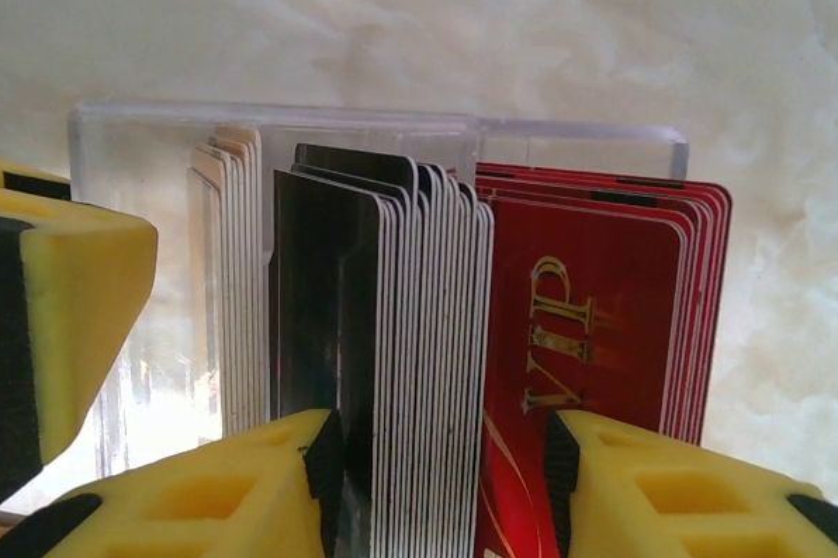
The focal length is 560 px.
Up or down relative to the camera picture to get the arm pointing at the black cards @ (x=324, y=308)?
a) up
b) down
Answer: a)
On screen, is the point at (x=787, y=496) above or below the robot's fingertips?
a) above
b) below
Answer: b)
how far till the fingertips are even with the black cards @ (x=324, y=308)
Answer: 1.0 cm
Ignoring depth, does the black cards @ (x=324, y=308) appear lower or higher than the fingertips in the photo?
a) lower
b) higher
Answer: b)
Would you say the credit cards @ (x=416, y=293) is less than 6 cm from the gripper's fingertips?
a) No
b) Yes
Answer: b)
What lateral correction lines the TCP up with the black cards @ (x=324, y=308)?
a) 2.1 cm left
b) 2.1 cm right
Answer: a)
